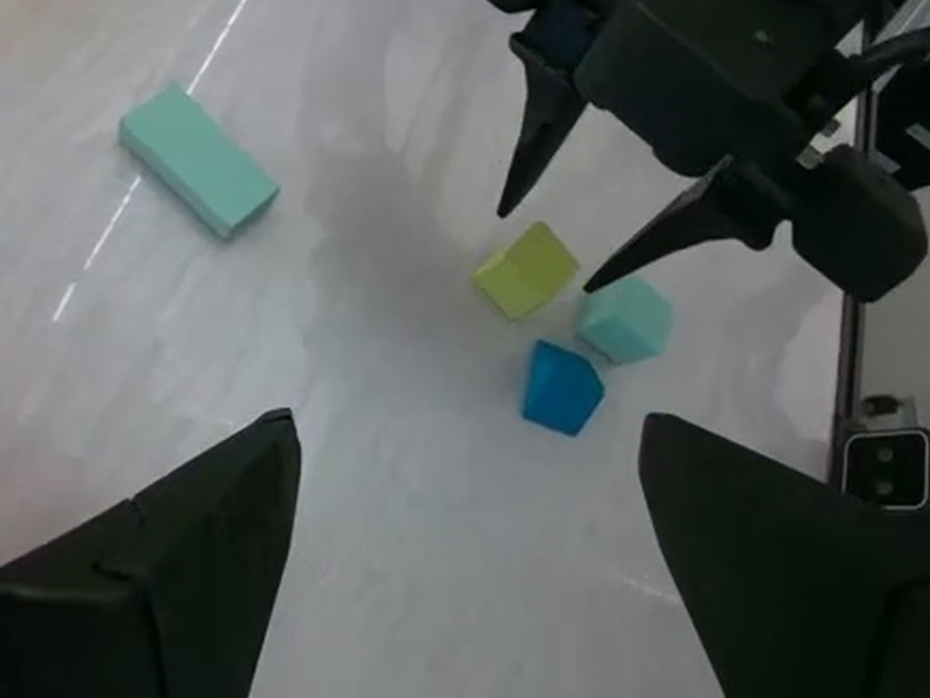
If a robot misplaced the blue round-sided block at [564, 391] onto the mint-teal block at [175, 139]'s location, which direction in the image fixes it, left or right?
right
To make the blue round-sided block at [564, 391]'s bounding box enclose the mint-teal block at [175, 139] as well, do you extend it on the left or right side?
left
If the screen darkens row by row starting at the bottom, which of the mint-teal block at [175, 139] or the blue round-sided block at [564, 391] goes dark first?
the blue round-sided block
